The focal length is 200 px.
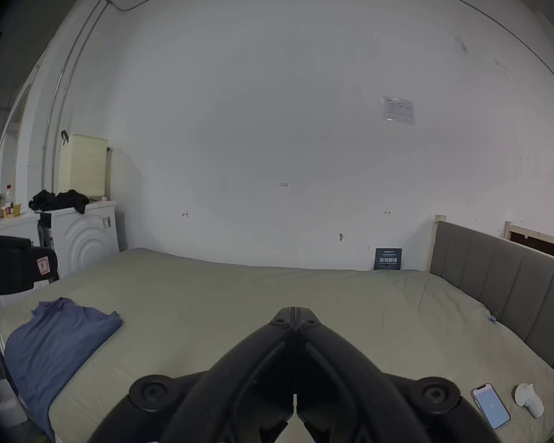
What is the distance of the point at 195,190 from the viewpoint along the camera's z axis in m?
1.205

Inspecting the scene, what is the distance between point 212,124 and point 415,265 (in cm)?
153.8

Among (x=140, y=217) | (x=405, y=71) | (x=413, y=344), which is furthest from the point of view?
(x=140, y=217)

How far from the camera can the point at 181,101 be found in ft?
3.721

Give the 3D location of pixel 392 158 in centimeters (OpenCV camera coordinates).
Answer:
(64.8, -36.0, 100.3)

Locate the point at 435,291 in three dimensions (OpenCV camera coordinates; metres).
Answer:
(0.713, 0.323, 0.702)

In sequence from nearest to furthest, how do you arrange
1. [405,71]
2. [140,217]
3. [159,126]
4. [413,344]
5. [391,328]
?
[413,344] < [391,328] < [405,71] < [159,126] < [140,217]

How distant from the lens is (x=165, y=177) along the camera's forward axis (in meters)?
1.228

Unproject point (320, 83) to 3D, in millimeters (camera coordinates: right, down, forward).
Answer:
(236, -807, 996)

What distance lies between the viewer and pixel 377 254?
3.591 ft

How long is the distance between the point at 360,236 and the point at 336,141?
0.558m

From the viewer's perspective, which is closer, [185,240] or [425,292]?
[425,292]

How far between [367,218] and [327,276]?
1.330 feet

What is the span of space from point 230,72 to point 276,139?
22.56 inches

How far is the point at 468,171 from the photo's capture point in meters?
0.912

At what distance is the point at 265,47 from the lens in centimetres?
99.8

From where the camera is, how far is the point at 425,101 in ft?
2.957

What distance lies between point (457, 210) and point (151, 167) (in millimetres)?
2071

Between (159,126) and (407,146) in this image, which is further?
(159,126)

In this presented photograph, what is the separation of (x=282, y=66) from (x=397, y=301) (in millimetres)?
1386

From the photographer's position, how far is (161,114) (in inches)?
46.05

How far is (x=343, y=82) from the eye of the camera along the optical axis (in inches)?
38.32

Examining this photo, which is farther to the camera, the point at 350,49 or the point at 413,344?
the point at 350,49
